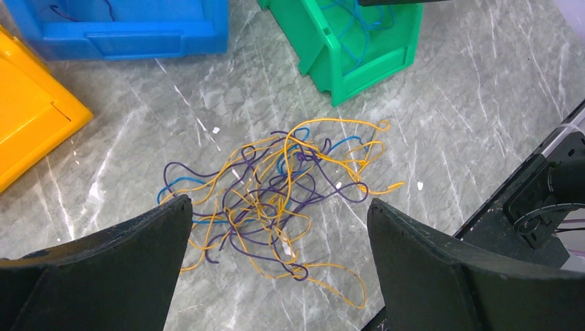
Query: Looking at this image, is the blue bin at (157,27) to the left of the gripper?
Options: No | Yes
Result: Yes
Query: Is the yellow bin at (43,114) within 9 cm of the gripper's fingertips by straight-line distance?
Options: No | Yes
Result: No
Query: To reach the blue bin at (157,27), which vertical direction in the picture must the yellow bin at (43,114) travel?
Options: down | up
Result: up
